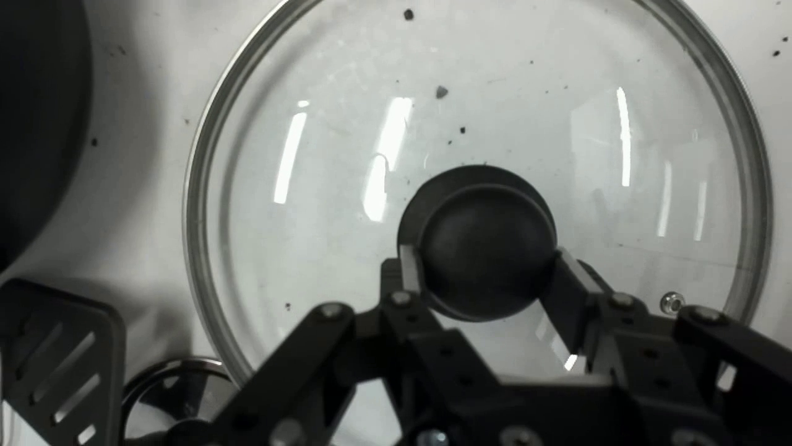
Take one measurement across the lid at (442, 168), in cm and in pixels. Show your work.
Real span ≈ 24.8 cm
Endpoints: (185, 200), (759, 130)
Apparent span = sqrt((759 - 185)^2 + (200 - 130)^2) = 578 px
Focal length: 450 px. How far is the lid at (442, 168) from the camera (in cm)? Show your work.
Distance = focal length * real span / apparent span = 450 * 24.8 / 578 = 19.3 cm
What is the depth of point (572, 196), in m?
0.212
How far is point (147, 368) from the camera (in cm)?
23.7
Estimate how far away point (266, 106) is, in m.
0.217
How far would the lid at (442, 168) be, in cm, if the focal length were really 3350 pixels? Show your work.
Distance = focal length * real span / apparent span = 3350 * 24.8 / 578 = 143.7 cm
